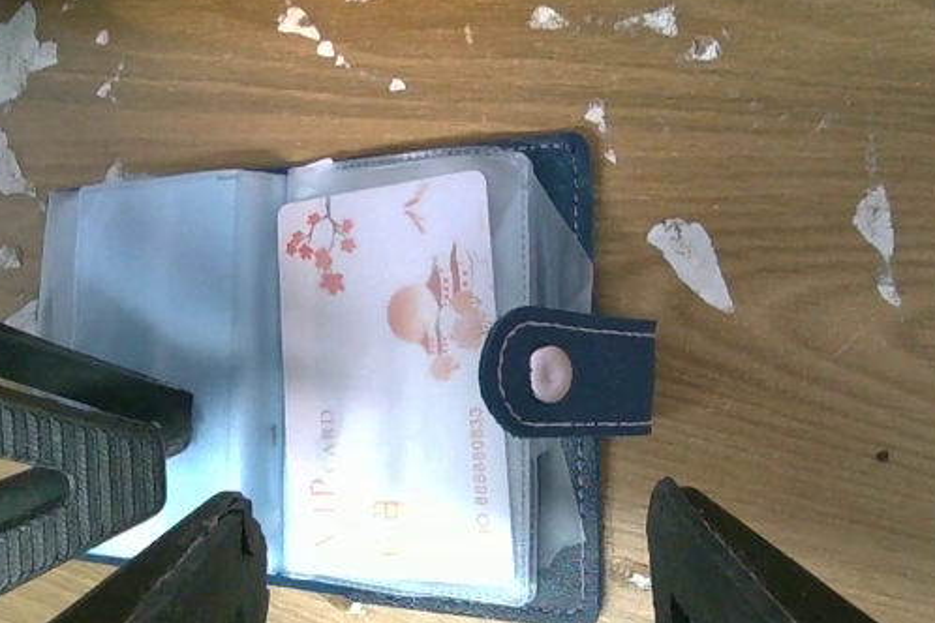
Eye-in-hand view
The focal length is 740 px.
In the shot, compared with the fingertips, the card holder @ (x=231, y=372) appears higher.
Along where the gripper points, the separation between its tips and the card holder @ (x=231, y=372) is 77 mm.
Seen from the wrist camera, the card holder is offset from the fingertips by 54 mm left.
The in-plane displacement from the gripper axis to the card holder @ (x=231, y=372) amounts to 54 mm left and 26 mm down.
